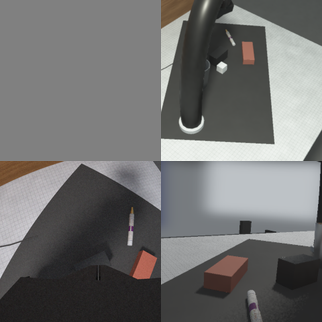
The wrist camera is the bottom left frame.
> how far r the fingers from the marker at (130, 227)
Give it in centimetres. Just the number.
28.9
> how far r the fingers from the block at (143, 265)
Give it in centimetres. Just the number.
26.4
